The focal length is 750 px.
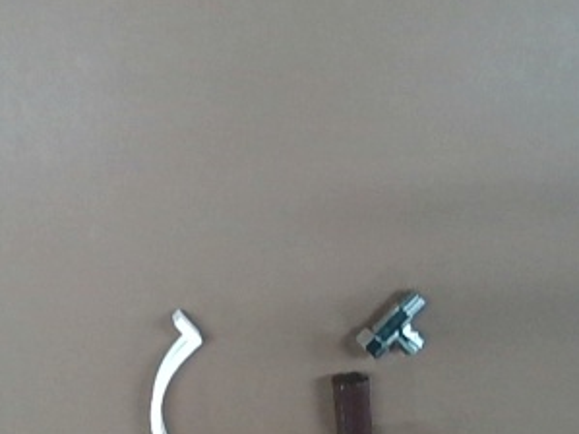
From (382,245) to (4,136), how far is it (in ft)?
0.985

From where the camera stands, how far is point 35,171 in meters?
0.557

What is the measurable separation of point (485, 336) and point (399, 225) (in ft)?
0.376

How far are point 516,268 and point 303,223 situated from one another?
0.567 ft

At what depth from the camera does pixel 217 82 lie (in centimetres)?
56.8

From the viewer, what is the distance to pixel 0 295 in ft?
1.844

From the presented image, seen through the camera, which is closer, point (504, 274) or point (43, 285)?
point (43, 285)

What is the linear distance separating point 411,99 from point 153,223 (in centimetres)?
21.6

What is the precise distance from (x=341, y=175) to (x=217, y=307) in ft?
0.457

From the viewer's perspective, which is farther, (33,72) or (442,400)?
(442,400)

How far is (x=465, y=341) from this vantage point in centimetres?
61.2

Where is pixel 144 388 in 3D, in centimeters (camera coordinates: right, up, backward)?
(-11.6, -13.7, -58.3)

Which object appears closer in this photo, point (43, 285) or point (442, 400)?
point (43, 285)

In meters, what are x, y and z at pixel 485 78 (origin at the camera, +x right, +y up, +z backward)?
(0.145, 0.103, -0.593)

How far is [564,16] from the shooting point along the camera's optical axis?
59.6cm

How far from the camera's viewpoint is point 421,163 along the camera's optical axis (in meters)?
0.593

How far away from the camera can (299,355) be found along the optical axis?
596 mm

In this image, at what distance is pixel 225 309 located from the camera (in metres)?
0.585

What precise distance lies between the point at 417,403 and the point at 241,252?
0.190 meters

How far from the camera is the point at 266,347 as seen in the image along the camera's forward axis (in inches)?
23.31

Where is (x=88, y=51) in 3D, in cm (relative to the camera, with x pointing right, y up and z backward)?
(-15.0, 12.2, -55.4)
